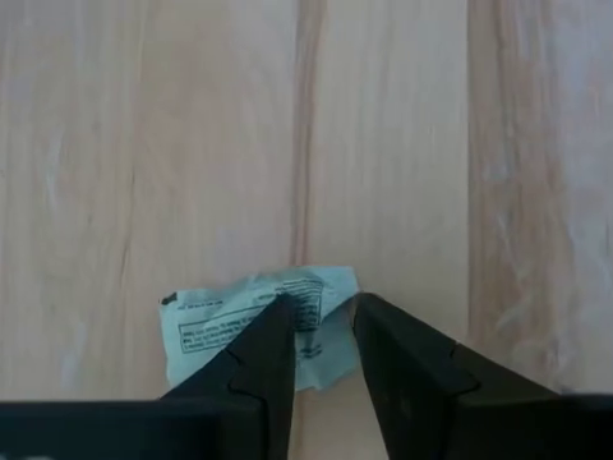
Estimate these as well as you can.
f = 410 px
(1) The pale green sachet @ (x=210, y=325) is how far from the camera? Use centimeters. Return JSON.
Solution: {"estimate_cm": 9.0}
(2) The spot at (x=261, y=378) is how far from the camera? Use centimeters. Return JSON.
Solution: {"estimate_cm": 6.3}
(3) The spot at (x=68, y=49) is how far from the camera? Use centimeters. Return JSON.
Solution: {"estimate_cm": 10.7}
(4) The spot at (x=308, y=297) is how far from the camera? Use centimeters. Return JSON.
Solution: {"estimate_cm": 9.0}
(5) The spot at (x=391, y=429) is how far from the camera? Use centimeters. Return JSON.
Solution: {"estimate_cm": 8.5}
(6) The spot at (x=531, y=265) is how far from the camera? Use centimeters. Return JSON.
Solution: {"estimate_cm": 9.4}
